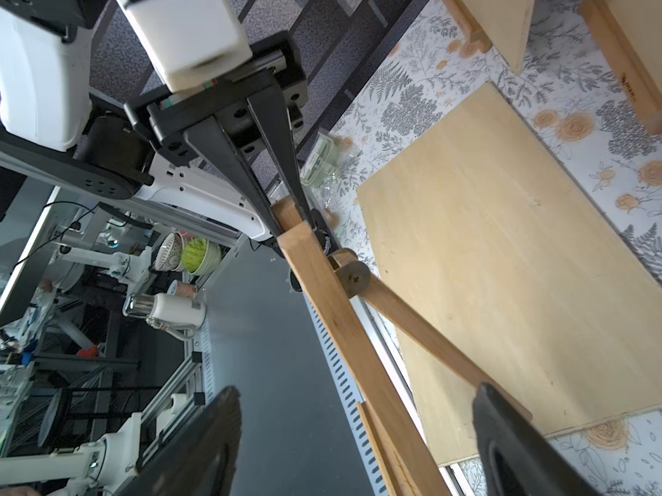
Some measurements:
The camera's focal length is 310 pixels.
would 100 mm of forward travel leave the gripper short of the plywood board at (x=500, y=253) Yep.
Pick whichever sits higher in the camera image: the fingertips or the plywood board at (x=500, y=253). The plywood board at (x=500, y=253) is higher in the camera image.
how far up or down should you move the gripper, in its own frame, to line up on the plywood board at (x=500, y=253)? Move the gripper 126 mm down.
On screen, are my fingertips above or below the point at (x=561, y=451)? The fingertips appear above the point at (x=561, y=451) in the 2D image.
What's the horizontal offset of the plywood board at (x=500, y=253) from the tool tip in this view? Something like 193 mm to the right.
